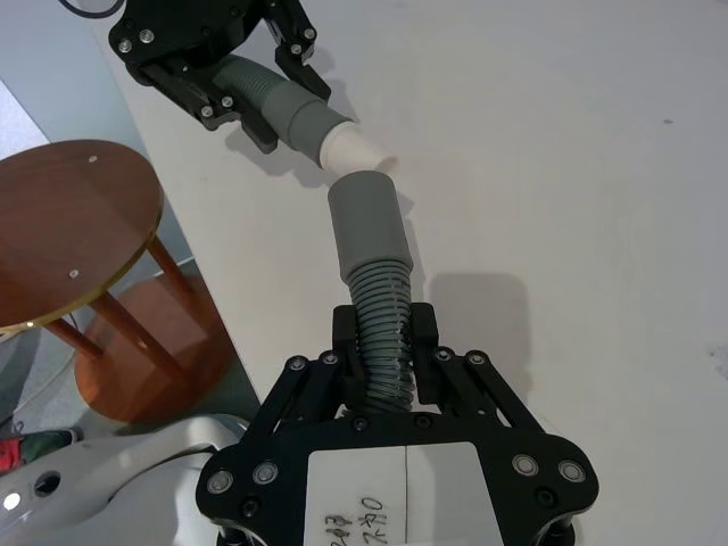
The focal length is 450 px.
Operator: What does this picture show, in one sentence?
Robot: Two black robotic grippers hold grey hose pieces end to end above a pale table, with a round brown wooden piece of furniture off to the left.
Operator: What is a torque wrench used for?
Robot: It is used to tighten a bolt or nut to a set torque.
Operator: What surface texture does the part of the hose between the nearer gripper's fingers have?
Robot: It is ribbed, with ridges running around it.
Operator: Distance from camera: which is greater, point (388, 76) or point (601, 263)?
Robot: Point (388, 76).
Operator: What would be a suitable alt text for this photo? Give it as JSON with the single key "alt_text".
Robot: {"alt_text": "Two black robot grippers holding grey hose ends near each other over a pale tabletop"}
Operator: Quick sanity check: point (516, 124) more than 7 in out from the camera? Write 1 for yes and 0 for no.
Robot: 1
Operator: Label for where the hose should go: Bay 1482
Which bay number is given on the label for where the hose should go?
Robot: Bay 1482
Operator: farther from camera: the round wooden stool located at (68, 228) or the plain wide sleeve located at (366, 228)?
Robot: The round wooden stool.
